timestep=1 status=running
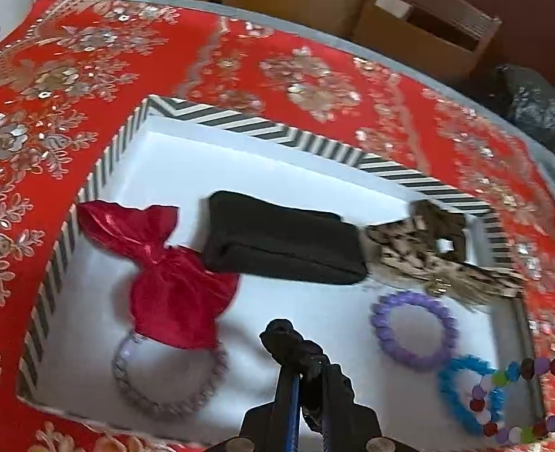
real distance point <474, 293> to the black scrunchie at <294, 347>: 208 mm
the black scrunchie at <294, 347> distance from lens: 122 mm
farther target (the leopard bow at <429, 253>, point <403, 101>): point <403, 101>
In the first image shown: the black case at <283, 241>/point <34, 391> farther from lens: the black case at <283, 241>
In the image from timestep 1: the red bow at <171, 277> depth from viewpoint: 181 mm
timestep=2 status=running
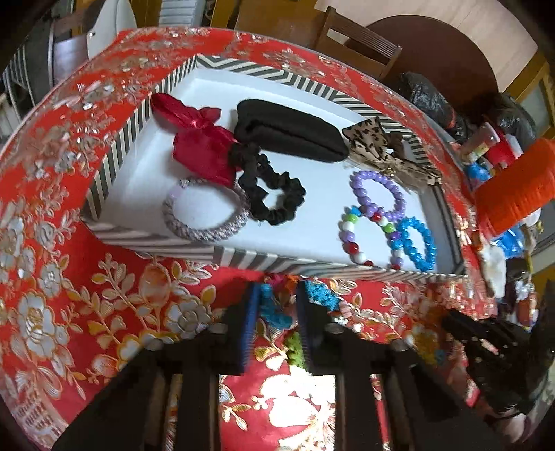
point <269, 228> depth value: 148 mm
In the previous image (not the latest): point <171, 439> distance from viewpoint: 151 mm
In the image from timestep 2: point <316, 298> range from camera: 133 mm
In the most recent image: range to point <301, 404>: 105 mm
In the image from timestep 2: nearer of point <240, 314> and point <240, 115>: point <240, 314>
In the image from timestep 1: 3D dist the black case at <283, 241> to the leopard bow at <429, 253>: 111 mm
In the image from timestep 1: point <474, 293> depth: 260 mm
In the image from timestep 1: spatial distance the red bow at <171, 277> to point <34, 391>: 92 mm
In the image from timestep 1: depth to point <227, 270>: 210 mm
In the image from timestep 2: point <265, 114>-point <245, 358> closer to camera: point <245, 358>
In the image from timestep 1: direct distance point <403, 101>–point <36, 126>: 446 mm
